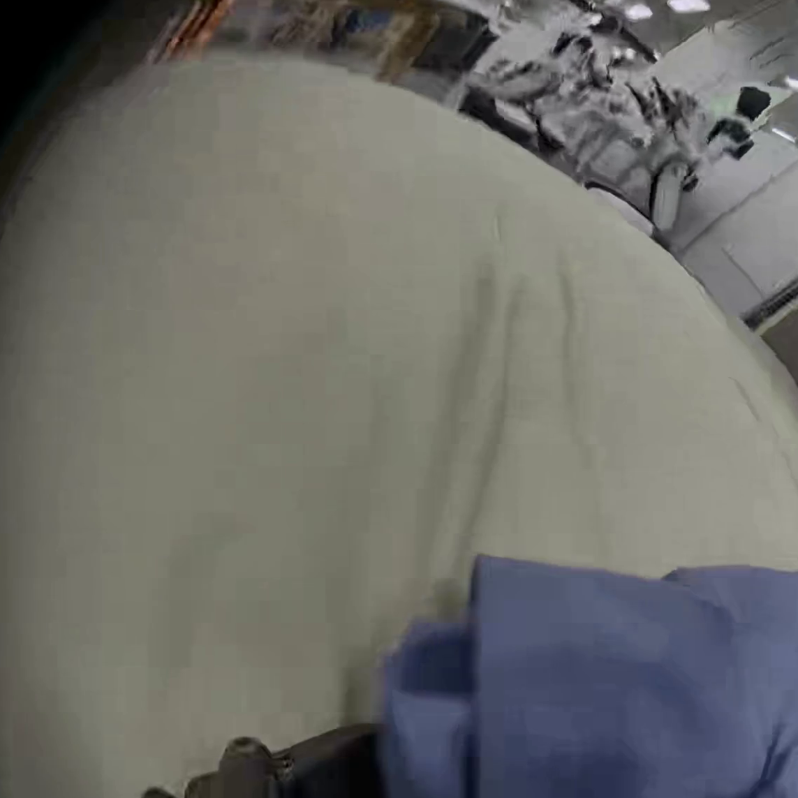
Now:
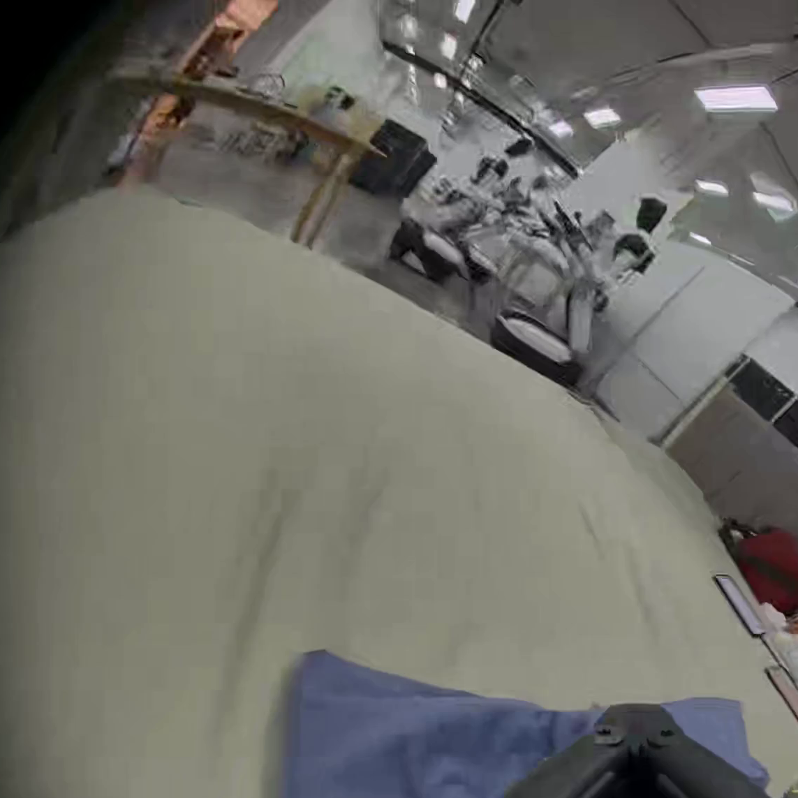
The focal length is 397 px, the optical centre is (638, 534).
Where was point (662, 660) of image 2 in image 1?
out of view
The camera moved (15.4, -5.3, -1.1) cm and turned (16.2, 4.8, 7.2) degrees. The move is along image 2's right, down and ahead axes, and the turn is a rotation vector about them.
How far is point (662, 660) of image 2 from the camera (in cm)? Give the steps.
In image 1: out of view, so can't triangulate
Estimated depth ≈ 48.1 cm
